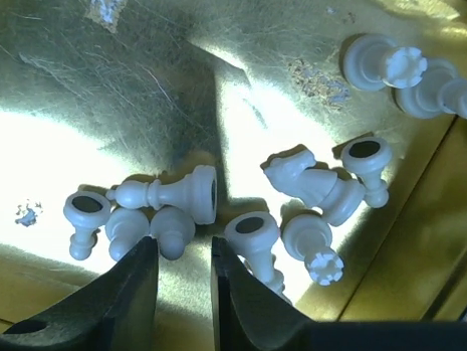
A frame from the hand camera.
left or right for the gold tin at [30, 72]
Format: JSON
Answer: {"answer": "left"}
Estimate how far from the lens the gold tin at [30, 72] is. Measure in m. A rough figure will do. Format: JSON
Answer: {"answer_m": 0.14}
